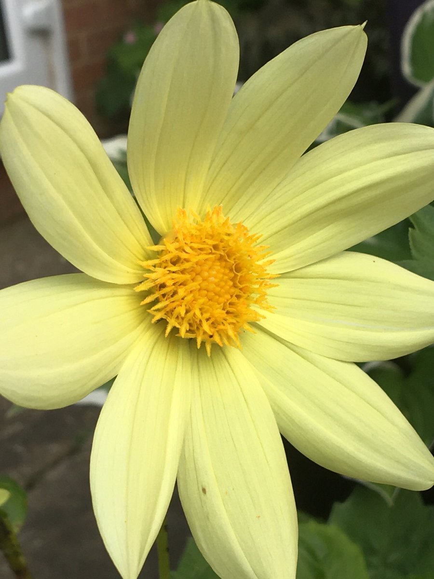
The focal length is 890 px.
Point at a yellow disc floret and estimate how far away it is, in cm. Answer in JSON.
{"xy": [208, 279], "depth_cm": 15.6}
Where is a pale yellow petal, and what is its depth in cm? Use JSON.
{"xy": [281, 116], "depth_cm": 14.8}
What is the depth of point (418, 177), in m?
0.15
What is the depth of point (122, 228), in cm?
14.6
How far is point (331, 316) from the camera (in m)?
0.16
